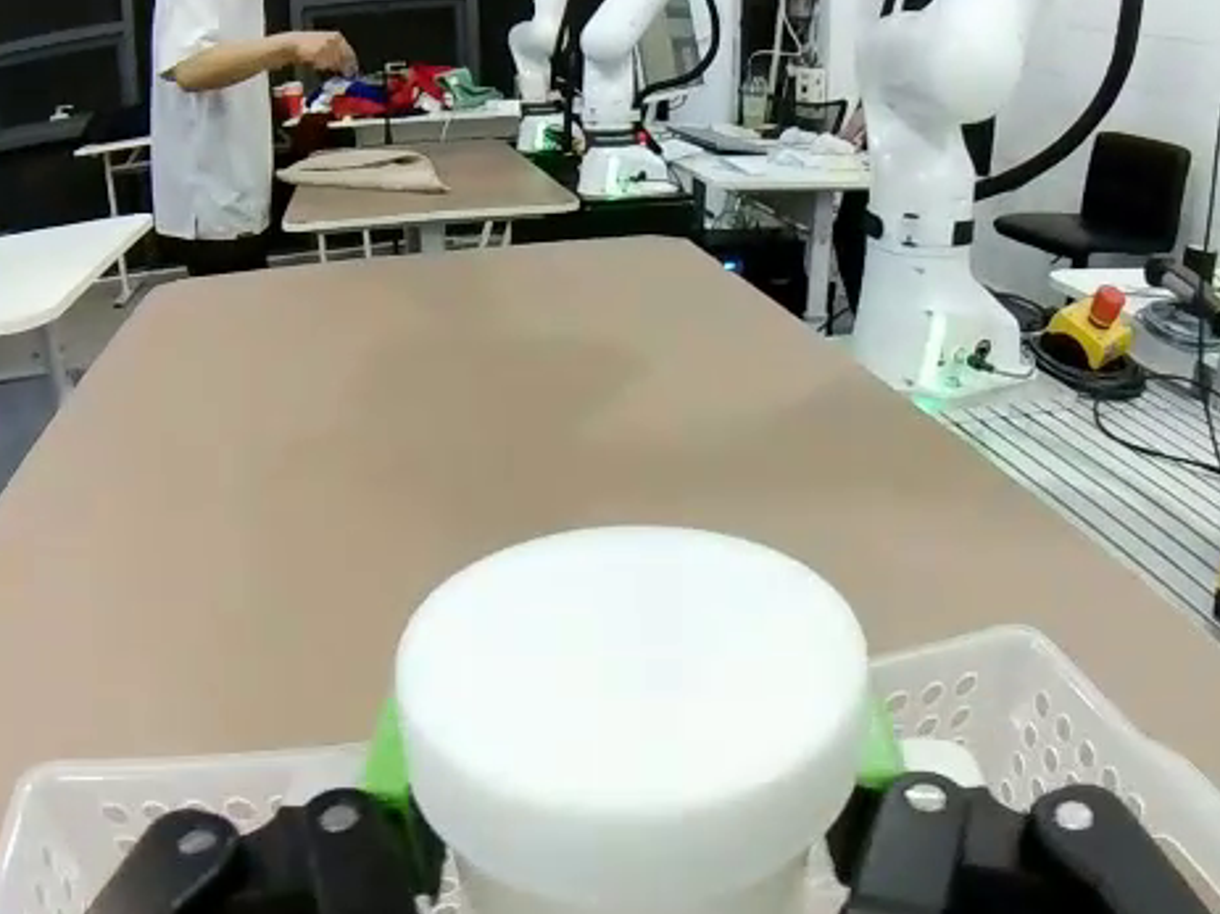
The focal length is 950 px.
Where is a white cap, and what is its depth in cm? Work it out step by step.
Location: (636, 699)
Edge pixels: (401, 716), (868, 716)
Size in the image = 868 - 401 = 467 px
Physical size: about 4.7 cm
Distance from the camera = focal length * physical size / size in the image = 950 * 4.7 / 467 = 9.6 cm
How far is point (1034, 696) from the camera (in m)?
0.251
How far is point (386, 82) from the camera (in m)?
4.153
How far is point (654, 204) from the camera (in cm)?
204.2
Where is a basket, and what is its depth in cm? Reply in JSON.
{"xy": [999, 694], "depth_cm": 25.9}
